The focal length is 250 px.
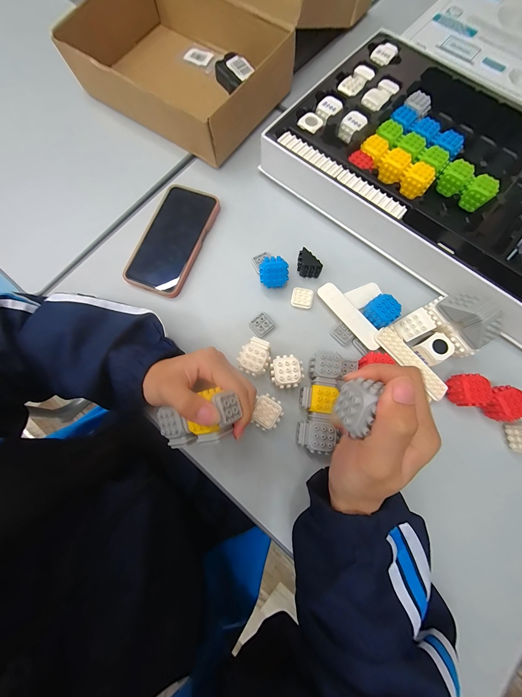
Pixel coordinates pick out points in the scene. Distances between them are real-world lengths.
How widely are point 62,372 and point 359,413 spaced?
0.953 ft

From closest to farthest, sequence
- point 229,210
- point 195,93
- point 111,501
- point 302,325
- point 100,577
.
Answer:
1. point 100,577
2. point 111,501
3. point 302,325
4. point 229,210
5. point 195,93

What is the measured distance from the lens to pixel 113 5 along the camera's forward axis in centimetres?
40.7

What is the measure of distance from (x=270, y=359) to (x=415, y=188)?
312 millimetres

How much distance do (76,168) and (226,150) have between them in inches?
32.79

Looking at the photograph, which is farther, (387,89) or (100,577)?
(387,89)

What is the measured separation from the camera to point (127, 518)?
0.24 meters

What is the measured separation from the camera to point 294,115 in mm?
348

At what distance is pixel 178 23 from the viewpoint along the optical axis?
1.447 feet

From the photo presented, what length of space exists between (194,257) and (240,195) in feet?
0.41

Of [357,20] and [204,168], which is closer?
[204,168]

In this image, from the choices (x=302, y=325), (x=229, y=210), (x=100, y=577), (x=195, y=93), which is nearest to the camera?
(x=100, y=577)

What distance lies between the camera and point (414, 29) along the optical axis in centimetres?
46.4

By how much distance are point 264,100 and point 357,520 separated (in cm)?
54.7

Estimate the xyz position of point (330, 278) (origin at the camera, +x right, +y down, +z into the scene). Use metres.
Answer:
(0.098, -0.099, 0.355)

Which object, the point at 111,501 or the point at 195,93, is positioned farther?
the point at 195,93

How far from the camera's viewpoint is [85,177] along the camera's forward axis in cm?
91.2

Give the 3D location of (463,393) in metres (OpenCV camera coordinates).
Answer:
(0.230, 0.051, 0.285)

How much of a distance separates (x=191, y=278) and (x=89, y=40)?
47.7 cm

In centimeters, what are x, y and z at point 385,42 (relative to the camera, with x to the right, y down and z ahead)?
(19.1, -47.1, 38.6)

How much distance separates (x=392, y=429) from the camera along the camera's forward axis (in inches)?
5.64

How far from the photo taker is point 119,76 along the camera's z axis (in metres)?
0.35

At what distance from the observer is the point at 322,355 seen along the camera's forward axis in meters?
0.29
